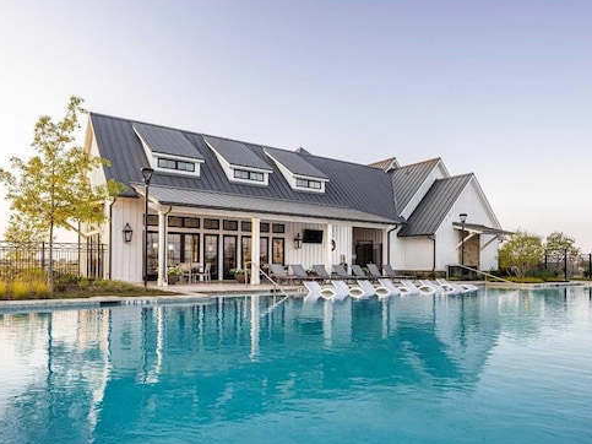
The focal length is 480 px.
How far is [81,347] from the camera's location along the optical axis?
7.96m

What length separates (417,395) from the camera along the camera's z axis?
581 centimetres

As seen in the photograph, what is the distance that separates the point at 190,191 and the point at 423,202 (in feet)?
52.9

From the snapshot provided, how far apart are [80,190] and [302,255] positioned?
11885 millimetres

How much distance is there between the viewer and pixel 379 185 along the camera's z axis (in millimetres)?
31406

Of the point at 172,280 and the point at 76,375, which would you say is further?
the point at 172,280

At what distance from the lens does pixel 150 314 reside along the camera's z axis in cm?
1230

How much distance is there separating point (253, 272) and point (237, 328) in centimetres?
977

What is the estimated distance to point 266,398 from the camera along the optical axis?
5.57 metres

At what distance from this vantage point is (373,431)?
4.61 metres

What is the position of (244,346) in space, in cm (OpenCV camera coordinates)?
(-93, 223, 860)

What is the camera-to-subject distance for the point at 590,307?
55.1 feet

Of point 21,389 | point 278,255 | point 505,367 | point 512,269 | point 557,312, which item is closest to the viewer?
point 21,389

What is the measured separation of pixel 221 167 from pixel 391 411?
19429mm

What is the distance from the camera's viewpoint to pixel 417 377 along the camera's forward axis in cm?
669

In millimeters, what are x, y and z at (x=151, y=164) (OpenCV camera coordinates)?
(-6387, -2515, 20710)

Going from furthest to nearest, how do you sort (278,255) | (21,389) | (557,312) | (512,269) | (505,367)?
(512,269), (278,255), (557,312), (505,367), (21,389)

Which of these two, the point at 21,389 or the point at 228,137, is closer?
the point at 21,389

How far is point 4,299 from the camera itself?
1310 cm

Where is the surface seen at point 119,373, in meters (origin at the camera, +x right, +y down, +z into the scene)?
(-2.38, 2.04, 6.37)

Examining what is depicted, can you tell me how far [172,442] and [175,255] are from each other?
55.6ft

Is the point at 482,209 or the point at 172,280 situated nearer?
the point at 172,280

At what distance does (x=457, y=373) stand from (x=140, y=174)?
16167mm
